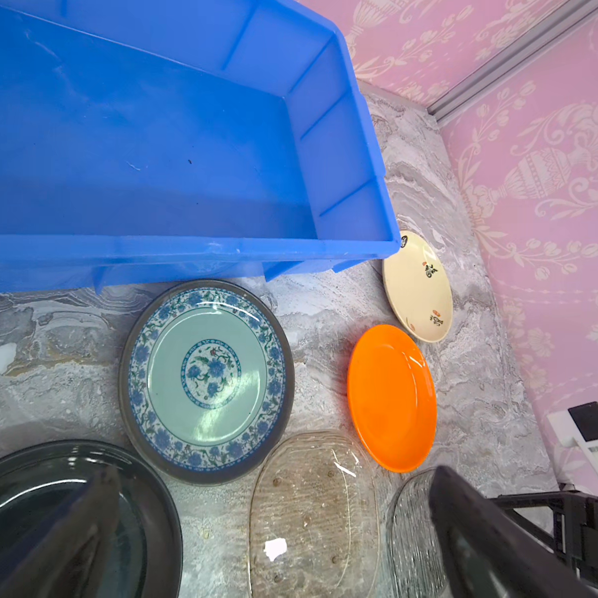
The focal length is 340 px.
Which is nearer to the fingertips of the gripper, the black plate at (4,499) or the blue plastic bin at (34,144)?
[A] the black plate [B] the blue plastic bin
[A]
Relative to the gripper, is the orange plate at (392,401) on the left?
[A] Yes [B] No
[B]
sideways offset the teal plate at (206,374) vs gripper
[A] right: 5.7 cm [B] left: 5.7 cm
[B]
what depth is the teal plate at (206,374) at
[A] 28.0 cm [B] 13.6 cm [C] 6.6 cm
[A]
